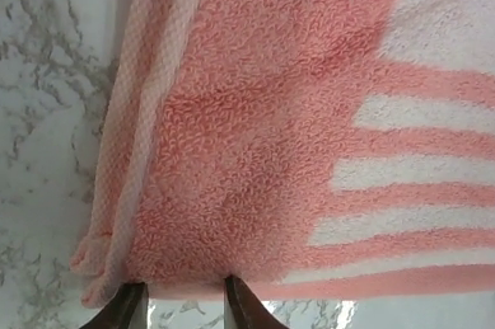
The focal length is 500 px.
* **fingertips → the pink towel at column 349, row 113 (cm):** 7.0
